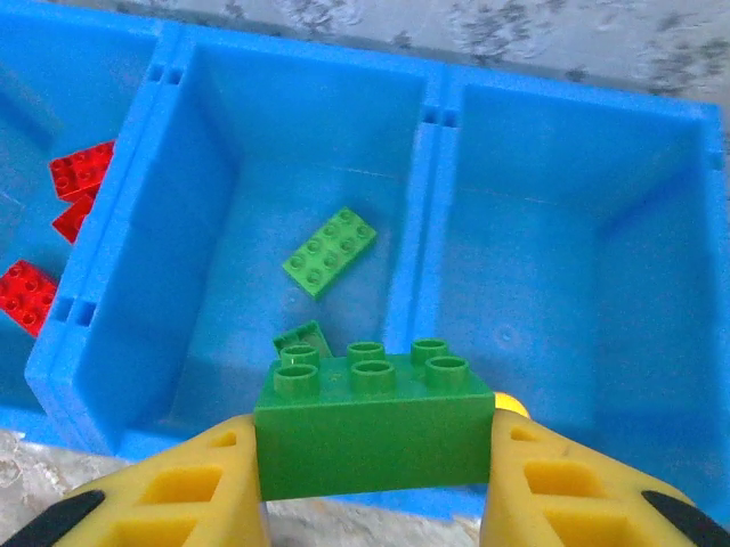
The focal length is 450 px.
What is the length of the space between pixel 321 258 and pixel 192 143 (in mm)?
108

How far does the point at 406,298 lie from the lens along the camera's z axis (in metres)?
0.20

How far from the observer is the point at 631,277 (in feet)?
0.93

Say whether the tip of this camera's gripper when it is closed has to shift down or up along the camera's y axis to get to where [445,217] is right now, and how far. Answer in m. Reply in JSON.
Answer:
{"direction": "up", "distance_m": 0.063}

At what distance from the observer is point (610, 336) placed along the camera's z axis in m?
0.29

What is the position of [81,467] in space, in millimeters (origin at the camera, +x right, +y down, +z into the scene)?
(-183, 125, 284)

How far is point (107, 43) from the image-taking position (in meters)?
0.26

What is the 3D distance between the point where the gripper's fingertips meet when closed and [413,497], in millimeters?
140

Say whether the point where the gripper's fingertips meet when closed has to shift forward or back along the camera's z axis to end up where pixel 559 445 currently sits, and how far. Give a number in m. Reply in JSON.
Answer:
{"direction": "back", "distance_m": 0.017}

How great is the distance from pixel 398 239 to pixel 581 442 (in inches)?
7.41

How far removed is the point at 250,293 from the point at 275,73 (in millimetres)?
146

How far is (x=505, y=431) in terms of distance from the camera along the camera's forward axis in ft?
0.27

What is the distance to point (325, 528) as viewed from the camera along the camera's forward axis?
27.6 cm

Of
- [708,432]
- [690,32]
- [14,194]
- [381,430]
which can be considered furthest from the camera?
[14,194]

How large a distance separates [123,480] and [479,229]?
0.985ft

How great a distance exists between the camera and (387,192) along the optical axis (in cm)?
33.9

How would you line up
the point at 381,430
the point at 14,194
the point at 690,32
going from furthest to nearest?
the point at 14,194 > the point at 690,32 > the point at 381,430

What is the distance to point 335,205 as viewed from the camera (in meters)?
0.34

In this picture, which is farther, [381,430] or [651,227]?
[651,227]

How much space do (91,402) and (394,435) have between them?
188 millimetres

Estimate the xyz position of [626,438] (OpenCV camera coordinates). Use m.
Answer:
(0.148, 0.093, 0.251)

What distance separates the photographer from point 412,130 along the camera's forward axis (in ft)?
0.94

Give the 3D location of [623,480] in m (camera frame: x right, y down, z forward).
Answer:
(0.038, 0.030, 0.064)

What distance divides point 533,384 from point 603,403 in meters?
0.04

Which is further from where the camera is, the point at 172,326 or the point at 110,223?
the point at 172,326

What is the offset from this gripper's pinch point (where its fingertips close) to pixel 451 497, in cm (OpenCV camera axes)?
(3.9, 7.2, 11.9)

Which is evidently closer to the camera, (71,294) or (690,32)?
(71,294)
